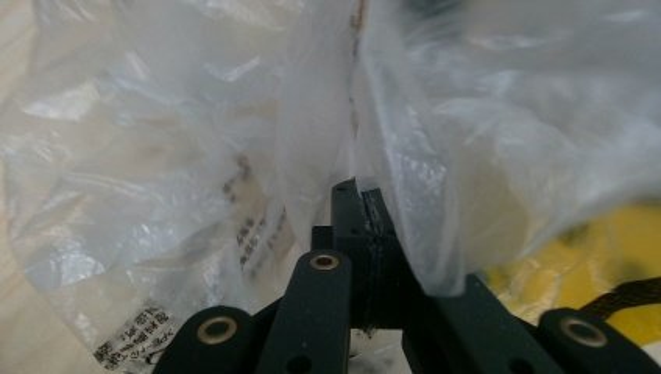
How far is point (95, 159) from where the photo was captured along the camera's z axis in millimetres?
136

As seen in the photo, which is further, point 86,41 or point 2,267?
point 86,41

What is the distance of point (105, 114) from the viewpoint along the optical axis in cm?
14.5

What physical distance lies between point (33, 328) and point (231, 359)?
0.359ft

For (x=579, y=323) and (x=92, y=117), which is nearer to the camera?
(x=579, y=323)

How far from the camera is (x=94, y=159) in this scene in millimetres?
136

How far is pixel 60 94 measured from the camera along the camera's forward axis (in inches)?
5.77

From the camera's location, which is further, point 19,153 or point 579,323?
point 19,153

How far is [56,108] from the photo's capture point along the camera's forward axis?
5.64 inches

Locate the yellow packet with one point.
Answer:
(593, 250)

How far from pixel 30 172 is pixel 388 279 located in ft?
0.478

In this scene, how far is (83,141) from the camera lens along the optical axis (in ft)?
0.461

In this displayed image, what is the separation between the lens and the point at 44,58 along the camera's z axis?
154 millimetres

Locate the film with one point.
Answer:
(195, 141)

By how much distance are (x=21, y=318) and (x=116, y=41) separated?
4.81 inches

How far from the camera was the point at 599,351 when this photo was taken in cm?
5.3

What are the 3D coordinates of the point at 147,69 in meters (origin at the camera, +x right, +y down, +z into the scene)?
(-0.083, -0.053, 0.152)

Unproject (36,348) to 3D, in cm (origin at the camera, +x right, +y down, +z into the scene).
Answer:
(-9.9, 5.4, 11.3)

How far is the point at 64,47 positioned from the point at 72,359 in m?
0.136
